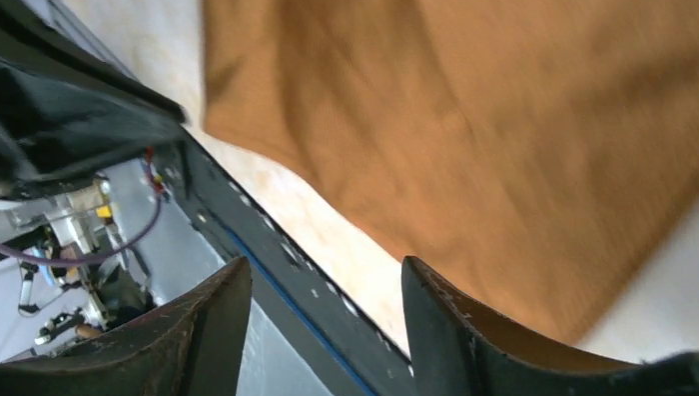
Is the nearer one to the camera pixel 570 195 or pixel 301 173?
pixel 570 195

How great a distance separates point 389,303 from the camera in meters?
0.25

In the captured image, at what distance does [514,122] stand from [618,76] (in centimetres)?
3.4

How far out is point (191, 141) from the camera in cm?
39.2

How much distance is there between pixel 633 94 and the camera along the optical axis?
12.0cm

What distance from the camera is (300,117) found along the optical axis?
241 millimetres

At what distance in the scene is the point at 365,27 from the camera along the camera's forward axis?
0.18 m

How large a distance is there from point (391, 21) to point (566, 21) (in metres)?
0.07

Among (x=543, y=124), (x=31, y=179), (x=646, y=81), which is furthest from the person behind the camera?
(x=31, y=179)

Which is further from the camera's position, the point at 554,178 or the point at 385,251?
the point at 385,251

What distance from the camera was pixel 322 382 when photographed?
0.37 meters

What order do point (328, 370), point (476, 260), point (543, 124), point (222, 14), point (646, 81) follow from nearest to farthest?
1. point (646, 81)
2. point (543, 124)
3. point (476, 260)
4. point (222, 14)
5. point (328, 370)

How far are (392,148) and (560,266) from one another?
0.08 meters

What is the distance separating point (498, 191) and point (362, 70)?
79 mm

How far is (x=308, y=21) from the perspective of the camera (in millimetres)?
206

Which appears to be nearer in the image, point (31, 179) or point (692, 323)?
point (692, 323)

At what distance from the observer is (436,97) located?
16.9cm

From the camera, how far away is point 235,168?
0.34 m

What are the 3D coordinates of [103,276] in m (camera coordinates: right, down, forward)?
(-1.661, 0.528, 2.840)

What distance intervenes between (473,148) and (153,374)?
5.31 inches

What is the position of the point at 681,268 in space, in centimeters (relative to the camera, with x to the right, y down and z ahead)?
(9.8, 2.1, 12.8)

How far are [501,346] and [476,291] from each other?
0.12 m

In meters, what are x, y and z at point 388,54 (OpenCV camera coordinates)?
(0.016, -0.059, 0.178)
